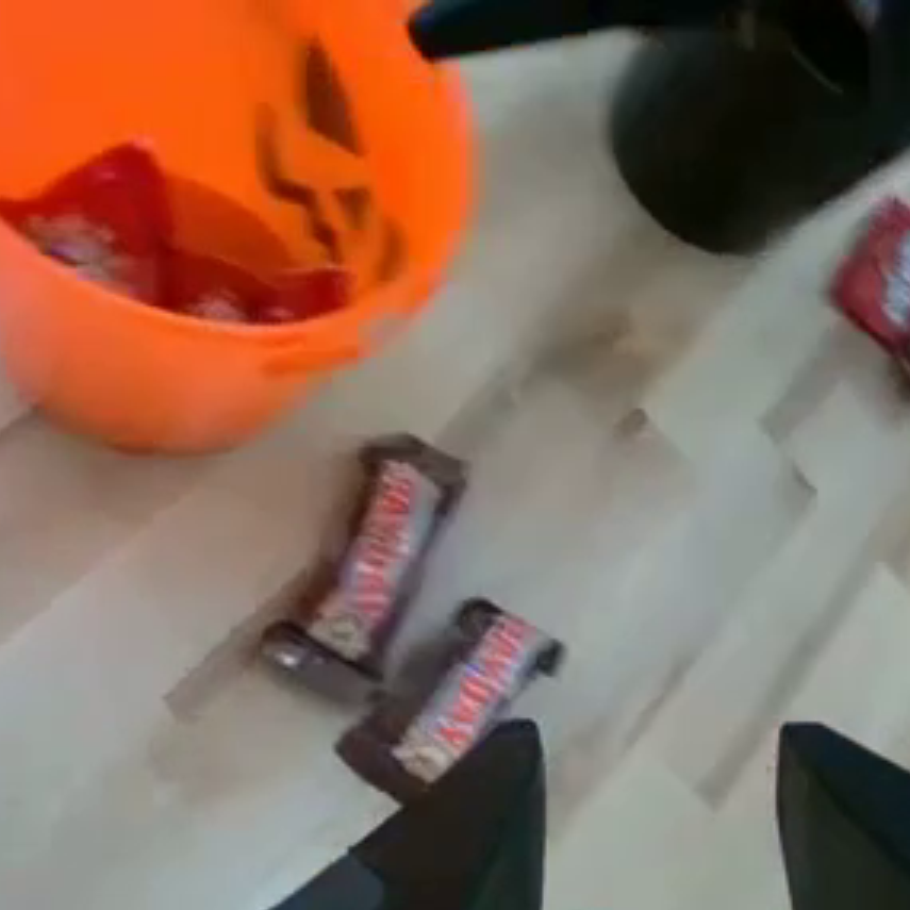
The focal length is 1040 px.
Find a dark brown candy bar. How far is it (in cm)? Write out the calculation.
Location: (330, 643)
Edge pixels: (307, 686), (433, 452)
Span in the image = sqrt((433 - 307)^2 + (686 - 452)^2) = 266 px
True span: about 9.3 cm
Distance from the camera = focal length * true span / span in the image = 1040 * 9.3 / 266 = 36.4 cm
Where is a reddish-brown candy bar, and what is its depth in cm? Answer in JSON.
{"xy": [97, 221], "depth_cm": 34.1}
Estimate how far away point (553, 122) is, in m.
0.465
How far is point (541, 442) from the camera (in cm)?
41.3
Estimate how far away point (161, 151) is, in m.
0.354
